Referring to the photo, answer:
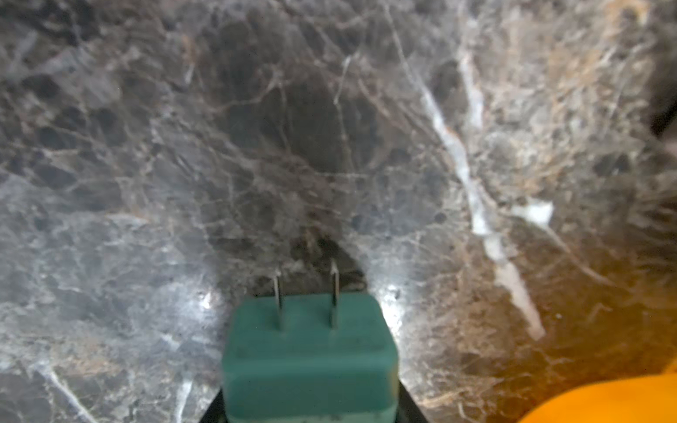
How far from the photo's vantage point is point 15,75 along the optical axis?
0.060 metres

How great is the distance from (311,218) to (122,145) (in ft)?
0.163

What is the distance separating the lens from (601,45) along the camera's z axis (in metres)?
0.077

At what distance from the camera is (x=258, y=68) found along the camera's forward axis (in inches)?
2.65

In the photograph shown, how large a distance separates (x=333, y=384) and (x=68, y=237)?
7.7 cm

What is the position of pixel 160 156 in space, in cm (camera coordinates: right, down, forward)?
(-4.4, -1.3, 6.9)

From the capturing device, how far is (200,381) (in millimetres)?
89

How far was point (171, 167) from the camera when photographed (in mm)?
70

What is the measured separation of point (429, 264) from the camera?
0.287 ft

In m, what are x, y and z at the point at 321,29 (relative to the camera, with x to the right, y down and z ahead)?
(-0.004, -0.038, 0.067)

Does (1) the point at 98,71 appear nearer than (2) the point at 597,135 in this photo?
Yes

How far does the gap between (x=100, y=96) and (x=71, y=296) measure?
0.176 feet

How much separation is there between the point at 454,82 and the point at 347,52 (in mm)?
26

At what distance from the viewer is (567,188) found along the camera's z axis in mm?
86

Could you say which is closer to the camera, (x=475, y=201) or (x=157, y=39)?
(x=157, y=39)

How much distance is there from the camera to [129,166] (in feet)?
0.226

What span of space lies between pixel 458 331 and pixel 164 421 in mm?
102

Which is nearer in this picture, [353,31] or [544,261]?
[353,31]

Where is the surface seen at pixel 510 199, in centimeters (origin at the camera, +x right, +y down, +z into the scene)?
(4.6, -0.3, 8.5)

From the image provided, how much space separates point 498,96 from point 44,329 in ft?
0.455

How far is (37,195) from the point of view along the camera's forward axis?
0.222ft
